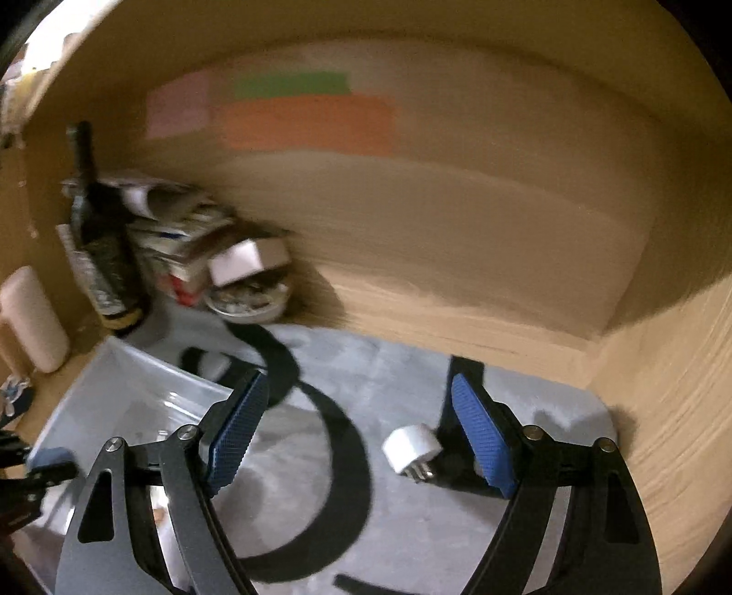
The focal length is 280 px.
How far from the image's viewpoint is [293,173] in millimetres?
296

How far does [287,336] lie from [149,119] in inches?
16.51

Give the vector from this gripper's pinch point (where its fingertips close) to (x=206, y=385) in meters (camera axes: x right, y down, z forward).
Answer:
(-0.110, 0.023, 0.048)

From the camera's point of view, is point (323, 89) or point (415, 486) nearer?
point (415, 486)

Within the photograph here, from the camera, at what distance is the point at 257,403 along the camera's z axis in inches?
3.87

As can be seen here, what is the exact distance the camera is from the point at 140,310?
0.272 m

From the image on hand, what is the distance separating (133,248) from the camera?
0.253m

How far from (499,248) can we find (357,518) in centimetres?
29.3

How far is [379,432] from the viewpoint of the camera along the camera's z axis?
0.236m

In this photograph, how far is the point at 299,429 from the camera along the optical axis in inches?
9.25

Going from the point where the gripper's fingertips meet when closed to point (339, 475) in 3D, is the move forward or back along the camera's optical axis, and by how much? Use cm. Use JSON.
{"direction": "forward", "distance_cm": 7.3}

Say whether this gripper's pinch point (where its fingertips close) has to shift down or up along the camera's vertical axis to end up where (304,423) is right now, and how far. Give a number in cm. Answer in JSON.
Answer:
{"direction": "down", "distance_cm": 7.3}

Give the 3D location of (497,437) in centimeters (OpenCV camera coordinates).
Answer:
(4.3, 4.1, 7.2)

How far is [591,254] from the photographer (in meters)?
0.236

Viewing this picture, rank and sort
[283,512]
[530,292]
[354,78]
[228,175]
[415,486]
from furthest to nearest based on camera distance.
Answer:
1. [228,175]
2. [530,292]
3. [354,78]
4. [415,486]
5. [283,512]

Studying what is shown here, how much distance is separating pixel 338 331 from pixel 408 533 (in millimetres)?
231

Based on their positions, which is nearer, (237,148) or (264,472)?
(264,472)

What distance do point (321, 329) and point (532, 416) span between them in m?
0.256

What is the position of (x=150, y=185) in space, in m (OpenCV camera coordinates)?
(-0.238, -0.136, 0.239)

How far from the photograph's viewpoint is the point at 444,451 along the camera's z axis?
22.1 cm

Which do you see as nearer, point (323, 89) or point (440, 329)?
point (323, 89)

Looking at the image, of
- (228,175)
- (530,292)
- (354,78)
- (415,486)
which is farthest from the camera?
(228,175)

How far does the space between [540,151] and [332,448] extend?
1.112ft

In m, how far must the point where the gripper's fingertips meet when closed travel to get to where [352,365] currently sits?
0.169

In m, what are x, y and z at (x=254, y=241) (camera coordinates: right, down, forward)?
(-0.112, -0.067, 0.288)

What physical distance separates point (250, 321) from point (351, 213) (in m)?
0.168

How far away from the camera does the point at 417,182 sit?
0.873ft
